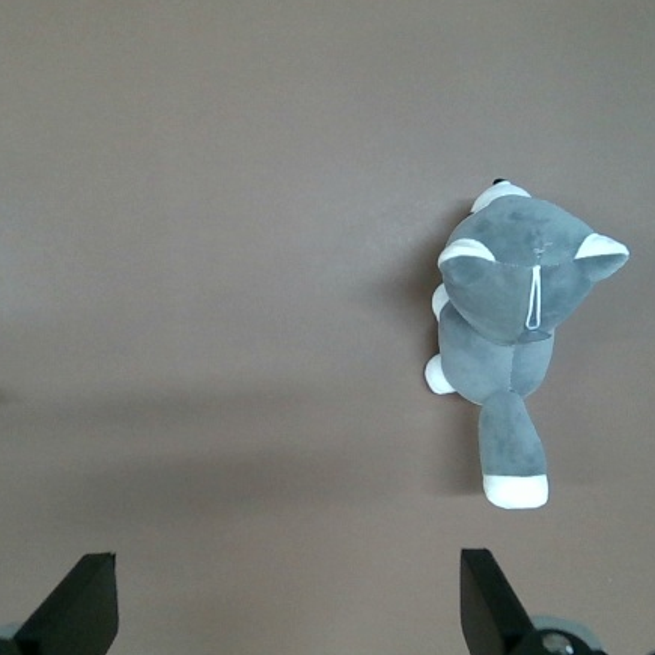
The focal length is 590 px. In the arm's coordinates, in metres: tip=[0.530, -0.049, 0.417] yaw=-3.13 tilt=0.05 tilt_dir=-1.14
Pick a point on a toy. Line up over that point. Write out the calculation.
Toy: pixel (523, 261)
Spot straight below the gripper: (321, 377)
Error right in the picture: about 0.151 m
Error up in the picture: about 0.101 m
Picture right, in the arm's axes = (cos(yaw), sin(yaw)) = (cos(-3.13), sin(-3.13)) = (-1.000, -0.012)
Picture up, in the arm's axes = (-sin(yaw), cos(yaw)) = (0.012, -1.000)
Move = error right * picture right + error up * picture up = 0.151 * (-1.000, -0.012) + 0.101 * (0.012, -1.000) = (-0.150, -0.103) m
New position = tip + move = (0.530, -0.049) + (-0.150, -0.103) = (0.380, -0.152) m
Distance to move = sqrt((-0.150)^2 + (-0.103)^2) = 0.182 m
Lined up to begin with (within 0.02 m)? 0.182 >= 0.02, so no
